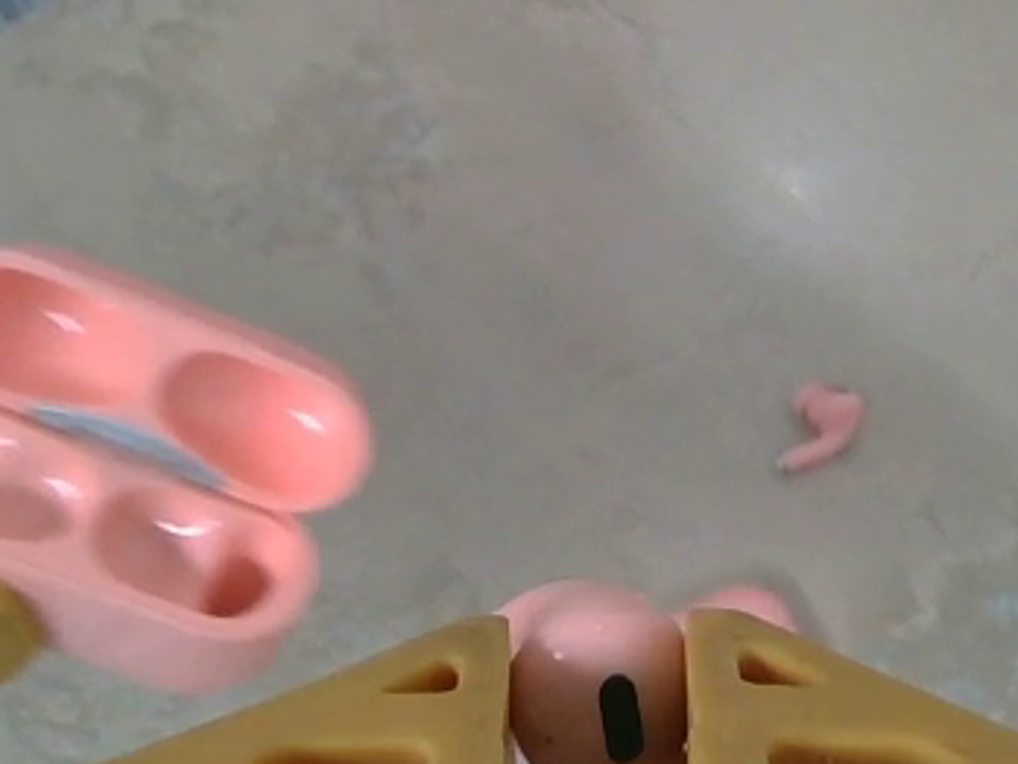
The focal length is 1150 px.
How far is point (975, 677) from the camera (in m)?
0.314
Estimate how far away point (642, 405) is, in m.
0.382
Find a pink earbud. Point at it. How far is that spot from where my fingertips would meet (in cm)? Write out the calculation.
Where the fingertips would meet: pixel (619, 695), depth ≈ 9.4 cm
Pink earbud: pixel (832, 411), depth ≈ 36.0 cm
Forward = object depth - fingertip depth = 36.0 - 9.4 = 26.6 cm
Right of the fingertips ≈ 7.0 cm
Down from the fingertips ≈ 1.2 cm
Straight-line distance = √(forward² + right² + down²) = √(26.6² + 7.0² + 1.2²) = 27.5 cm
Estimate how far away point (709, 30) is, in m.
0.484
